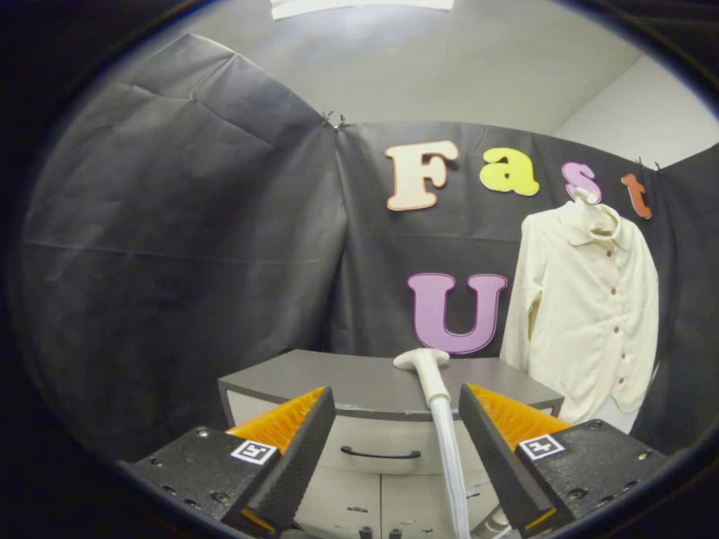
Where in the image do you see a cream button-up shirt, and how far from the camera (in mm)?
(587, 310), 360 mm

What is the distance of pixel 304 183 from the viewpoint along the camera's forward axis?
758mm

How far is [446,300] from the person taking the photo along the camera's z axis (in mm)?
761

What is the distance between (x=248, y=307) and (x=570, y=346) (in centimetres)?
70.3

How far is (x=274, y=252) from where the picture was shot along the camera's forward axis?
2.104ft

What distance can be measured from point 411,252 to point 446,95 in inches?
79.27

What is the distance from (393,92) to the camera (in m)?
1.71

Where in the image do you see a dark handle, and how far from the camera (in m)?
[380, 454], 0.262 m

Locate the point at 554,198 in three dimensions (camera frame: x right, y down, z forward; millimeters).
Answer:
(718, -328, 730)

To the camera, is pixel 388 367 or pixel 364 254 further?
pixel 364 254

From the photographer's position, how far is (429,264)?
0.79 metres

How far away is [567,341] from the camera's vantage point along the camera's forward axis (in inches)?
13.92

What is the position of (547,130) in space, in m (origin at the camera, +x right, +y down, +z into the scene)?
(1.954, -1.847, 1.847)

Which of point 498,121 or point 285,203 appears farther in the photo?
point 498,121

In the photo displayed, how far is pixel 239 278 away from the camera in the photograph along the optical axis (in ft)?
1.81

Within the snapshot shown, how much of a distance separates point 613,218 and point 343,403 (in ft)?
2.48

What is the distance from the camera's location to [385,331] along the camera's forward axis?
2.645 ft

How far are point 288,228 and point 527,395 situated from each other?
0.69 meters

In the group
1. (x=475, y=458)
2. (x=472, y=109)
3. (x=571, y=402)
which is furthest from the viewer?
(x=472, y=109)
